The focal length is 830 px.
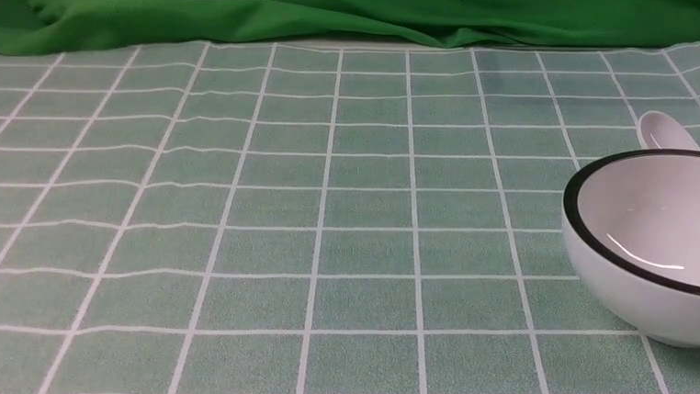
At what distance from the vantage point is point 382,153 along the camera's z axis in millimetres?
485

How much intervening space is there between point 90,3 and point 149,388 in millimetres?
360

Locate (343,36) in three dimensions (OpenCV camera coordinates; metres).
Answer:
(-0.004, -0.121, 0.639)

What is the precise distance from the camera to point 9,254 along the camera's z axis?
1.332 feet

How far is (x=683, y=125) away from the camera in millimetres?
508

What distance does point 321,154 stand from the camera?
48.4 cm

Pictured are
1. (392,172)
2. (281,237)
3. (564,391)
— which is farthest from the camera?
(392,172)

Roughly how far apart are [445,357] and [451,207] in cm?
11.6

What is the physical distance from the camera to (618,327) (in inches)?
13.68

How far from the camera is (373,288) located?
1.232ft

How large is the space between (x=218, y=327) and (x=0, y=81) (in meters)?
0.304

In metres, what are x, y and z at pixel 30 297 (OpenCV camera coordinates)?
(-0.137, 0.044, 0.378)

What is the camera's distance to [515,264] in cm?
39.0

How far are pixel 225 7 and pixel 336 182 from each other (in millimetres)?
219

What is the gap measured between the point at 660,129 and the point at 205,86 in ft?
0.951

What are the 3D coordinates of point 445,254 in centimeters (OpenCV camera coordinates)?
(4.6, 2.8, 39.8)

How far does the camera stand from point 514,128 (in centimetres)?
51.0

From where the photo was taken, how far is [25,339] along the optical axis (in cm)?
35.4

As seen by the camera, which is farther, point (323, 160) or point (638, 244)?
point (323, 160)

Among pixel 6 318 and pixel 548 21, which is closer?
pixel 6 318

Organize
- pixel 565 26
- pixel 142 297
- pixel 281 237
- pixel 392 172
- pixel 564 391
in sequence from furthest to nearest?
pixel 565 26
pixel 392 172
pixel 281 237
pixel 142 297
pixel 564 391

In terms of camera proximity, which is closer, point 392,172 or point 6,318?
point 6,318

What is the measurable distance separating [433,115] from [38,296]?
0.843ft
